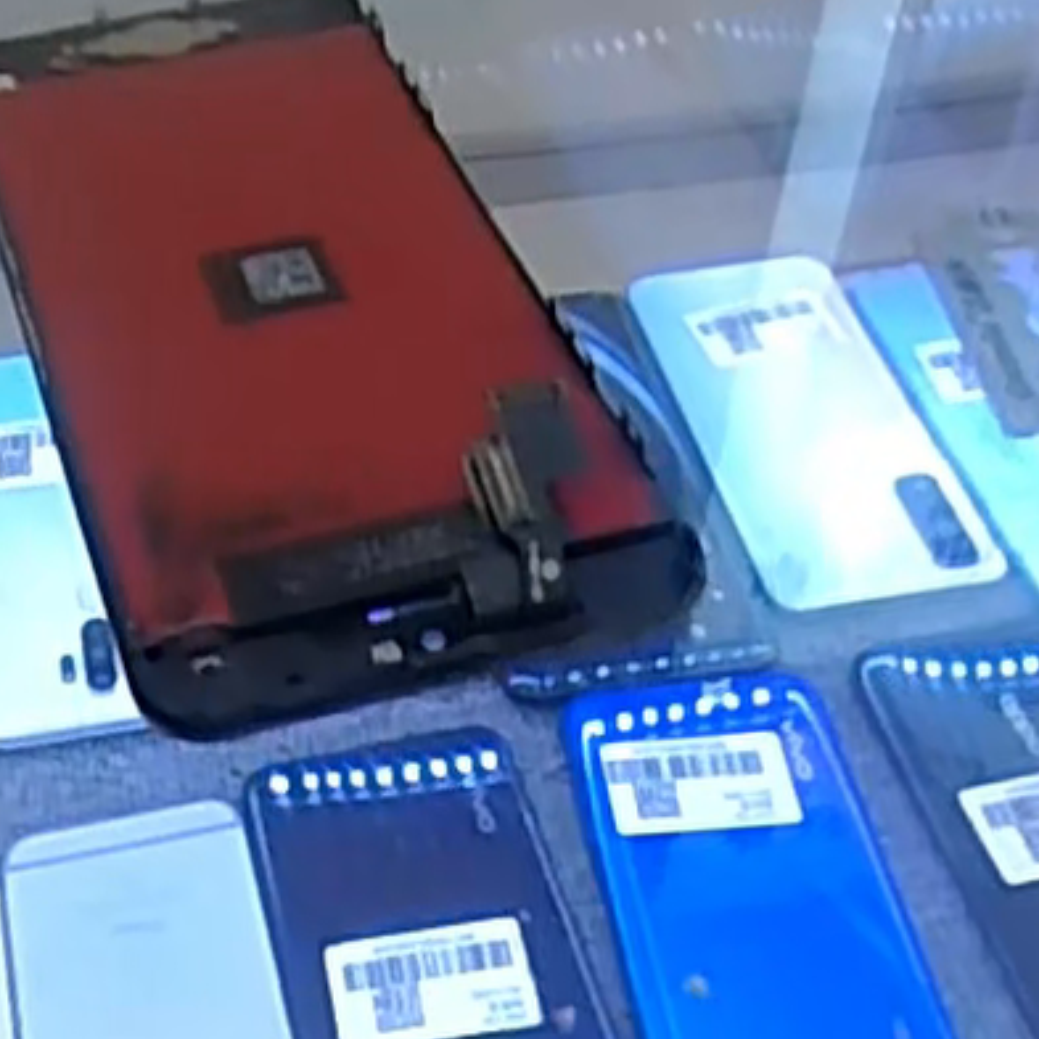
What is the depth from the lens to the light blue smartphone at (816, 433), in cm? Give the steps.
Edge pixels: (733, 262), (902, 597)
Physical span across the view: about 12.4 cm
Span in pixels = sqrt((902 - 733)^2 + (597 - 262)^2) = 375 px
Focal length: about 1750 px
Distance = focal length * physical span / span in pixels = 1750 * 12.4 / 375 = 57.9 cm
